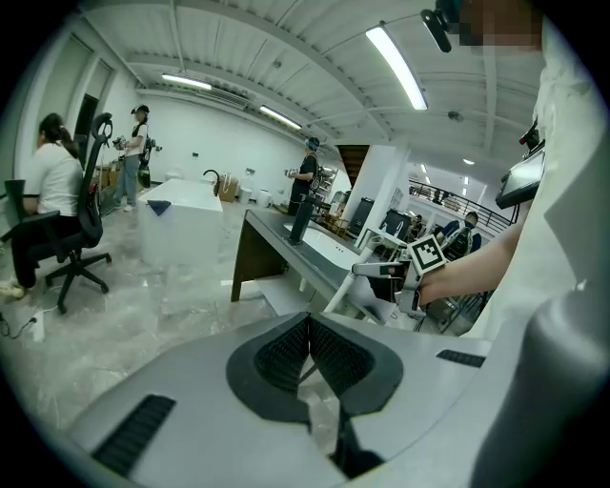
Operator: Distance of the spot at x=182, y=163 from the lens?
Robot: 2.9 m
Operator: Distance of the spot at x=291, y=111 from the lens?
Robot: 2.7 m
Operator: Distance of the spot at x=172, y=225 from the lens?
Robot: 0.9 m
